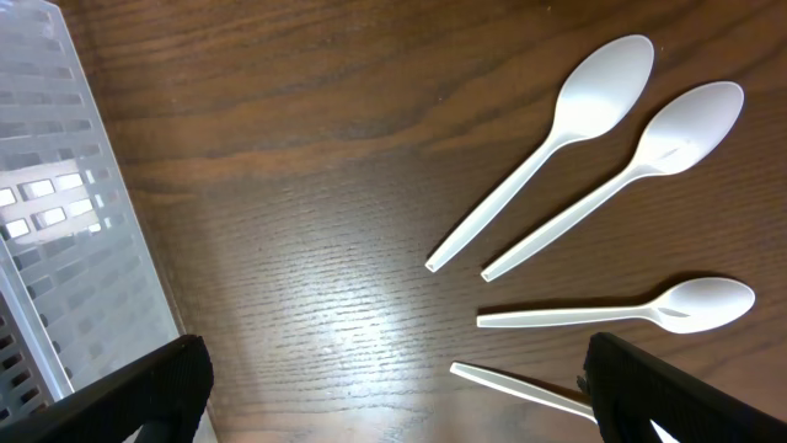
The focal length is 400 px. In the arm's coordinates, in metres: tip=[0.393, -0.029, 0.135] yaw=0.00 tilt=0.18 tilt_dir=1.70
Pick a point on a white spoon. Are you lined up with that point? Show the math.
White spoon: at (605, 84)
Where the gripper would land: (397, 217)
Offset right in the picture: about 0.109 m
Offset up in the picture: about 0.074 m
Picture right, in the arm's axes = (cos(yaw), sin(yaw)) = (cos(0.00), sin(0.00)) = (1.000, 0.000)
Picture up, in the arm's axes = (-sin(yaw), cos(yaw)) = (0.000, 1.000)
Move = offset right * picture right + offset up * picture up = 0.109 * (1.000, 0.000) + 0.074 * (0.000, 1.000) = (0.109, 0.074) m
Goal = tip + move = (0.393, -0.029) + (0.109, 0.074) = (0.502, 0.045) m
Length of the move = sqrt(0.109^2 + 0.074^2) = 0.132 m
Lined up (within 0.02 m)? 0.132 >= 0.02, so no
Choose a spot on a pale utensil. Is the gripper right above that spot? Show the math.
Pale utensil: at (706, 302)
Where the gripper would land: (397, 217)
Offset right in the picture: about 0.188 m
Offset up in the picture: about -0.051 m
Picture right, in the arm's axes = (cos(yaw), sin(yaw)) = (cos(0.00), sin(0.00)) = (1.000, 0.000)
Picture up, in the arm's axes = (-sin(yaw), cos(yaw)) = (0.000, 1.000)
Move = offset right * picture right + offset up * picture up = 0.188 * (1.000, 0.000) + (-0.051) * (0.000, 1.000) = (0.188, -0.051) m
Goal = tip + move = (0.393, -0.029) + (0.188, -0.051) = (0.581, -0.080) m
Length of the move = sqrt(0.188^2 + (-0.051)^2) = 0.195 m
Lined up (within 0.02 m)? 0.195 >= 0.02, so no
